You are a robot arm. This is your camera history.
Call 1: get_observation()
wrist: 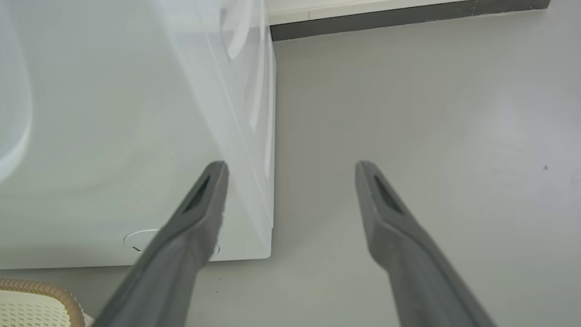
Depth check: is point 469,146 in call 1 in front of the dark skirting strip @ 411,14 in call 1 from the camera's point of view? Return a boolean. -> true
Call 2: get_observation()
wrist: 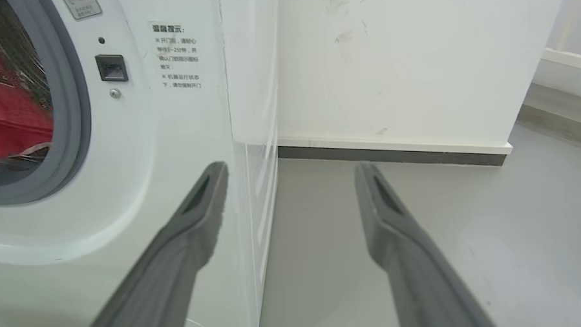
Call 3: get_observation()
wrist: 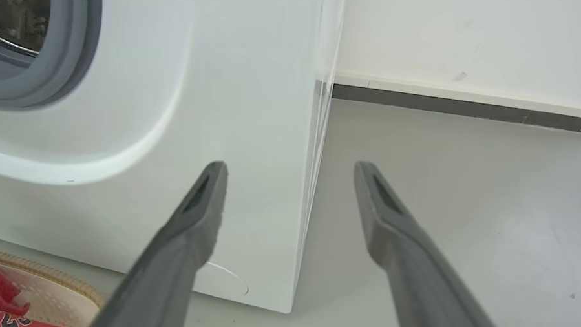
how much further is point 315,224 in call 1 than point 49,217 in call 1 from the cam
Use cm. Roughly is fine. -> 16 cm
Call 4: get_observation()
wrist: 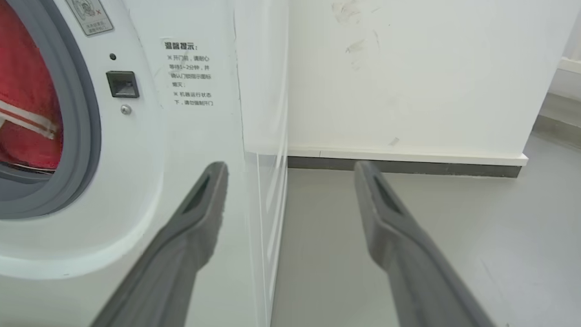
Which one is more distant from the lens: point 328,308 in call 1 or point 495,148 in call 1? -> point 495,148 in call 1
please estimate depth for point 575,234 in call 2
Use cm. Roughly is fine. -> 74 cm
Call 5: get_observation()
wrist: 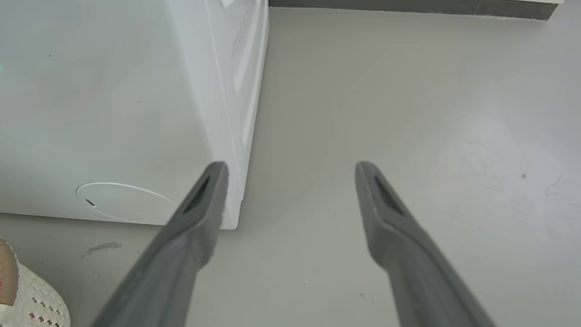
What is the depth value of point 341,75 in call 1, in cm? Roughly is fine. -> 71 cm
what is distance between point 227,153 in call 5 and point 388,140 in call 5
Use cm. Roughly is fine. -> 32 cm
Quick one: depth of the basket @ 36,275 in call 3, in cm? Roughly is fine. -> 34 cm
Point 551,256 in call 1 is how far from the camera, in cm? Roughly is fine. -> 41 cm
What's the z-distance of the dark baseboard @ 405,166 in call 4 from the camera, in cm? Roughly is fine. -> 96 cm
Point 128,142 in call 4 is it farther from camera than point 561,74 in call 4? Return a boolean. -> false
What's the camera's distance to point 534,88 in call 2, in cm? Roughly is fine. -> 132 cm
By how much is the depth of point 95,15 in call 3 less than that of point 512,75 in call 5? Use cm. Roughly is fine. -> 44 cm
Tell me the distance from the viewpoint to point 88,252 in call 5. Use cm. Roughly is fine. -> 42 cm
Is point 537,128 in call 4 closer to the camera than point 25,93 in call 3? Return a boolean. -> false
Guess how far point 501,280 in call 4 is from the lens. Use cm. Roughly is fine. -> 66 cm
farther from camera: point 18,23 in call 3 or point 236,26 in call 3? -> point 18,23 in call 3
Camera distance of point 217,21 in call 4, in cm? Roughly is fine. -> 20 cm
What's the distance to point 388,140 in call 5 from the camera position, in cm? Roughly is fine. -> 54 cm
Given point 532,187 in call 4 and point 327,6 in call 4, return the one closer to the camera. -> point 327,6 in call 4
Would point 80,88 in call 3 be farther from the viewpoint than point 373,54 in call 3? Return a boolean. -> false
